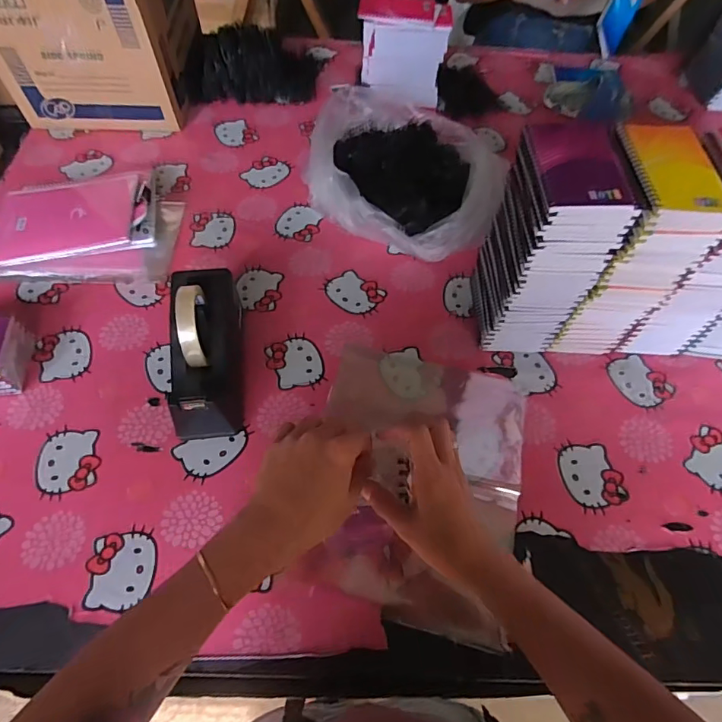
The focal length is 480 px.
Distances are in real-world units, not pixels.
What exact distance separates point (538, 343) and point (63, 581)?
645 millimetres

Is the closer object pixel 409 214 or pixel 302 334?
pixel 302 334

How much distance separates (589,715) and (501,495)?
0.786 ft

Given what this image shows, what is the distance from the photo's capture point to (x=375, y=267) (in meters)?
0.76

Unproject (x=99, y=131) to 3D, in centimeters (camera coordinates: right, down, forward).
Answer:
(-51.4, -45.2, 93.9)

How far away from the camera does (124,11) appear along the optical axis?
2.473 ft

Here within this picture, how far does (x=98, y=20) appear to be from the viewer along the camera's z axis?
76.3 centimetres

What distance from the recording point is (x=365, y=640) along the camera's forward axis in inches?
19.39

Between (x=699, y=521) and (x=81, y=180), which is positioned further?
(x=81, y=180)

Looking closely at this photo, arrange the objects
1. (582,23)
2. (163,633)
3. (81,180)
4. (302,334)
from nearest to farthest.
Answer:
(163,633), (302,334), (81,180), (582,23)

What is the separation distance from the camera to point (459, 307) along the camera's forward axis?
2.366ft

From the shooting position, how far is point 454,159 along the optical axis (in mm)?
821

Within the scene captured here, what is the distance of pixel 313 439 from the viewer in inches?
15.29

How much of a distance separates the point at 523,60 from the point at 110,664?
130.1 centimetres

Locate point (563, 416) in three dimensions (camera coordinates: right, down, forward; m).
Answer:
(0.270, 0.073, 0.636)

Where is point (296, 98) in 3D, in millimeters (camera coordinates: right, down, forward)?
(-133, -545, 990)

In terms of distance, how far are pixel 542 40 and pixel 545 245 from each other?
935 millimetres

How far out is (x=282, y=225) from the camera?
803mm

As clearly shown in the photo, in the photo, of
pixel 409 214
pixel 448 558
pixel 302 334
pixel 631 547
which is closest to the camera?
pixel 448 558

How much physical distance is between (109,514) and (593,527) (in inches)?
22.29

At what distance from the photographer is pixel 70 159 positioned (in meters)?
0.88

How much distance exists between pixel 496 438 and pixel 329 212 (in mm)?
431
